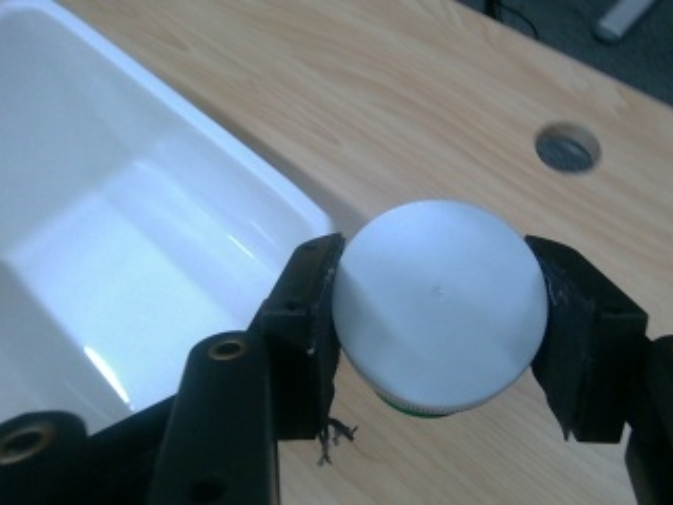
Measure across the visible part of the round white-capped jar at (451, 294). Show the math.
Real size ≈ 4.0 cm
Opposite edges: (355, 367), (523, 240)
Apparent size = √((523 - 355)² + (367 - 240)²) = 211 px
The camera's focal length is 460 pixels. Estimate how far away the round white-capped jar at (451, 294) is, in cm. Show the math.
Depth = focal length · real size / apparent size = 460 · 4.0 / 211 = 8.7 cm
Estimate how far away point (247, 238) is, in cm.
31.7
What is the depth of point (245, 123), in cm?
36.5
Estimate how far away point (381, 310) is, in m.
0.09
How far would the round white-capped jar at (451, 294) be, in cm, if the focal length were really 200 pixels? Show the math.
Depth = focal length · real size / apparent size = 200 · 4.0 / 211 = 3.8 cm
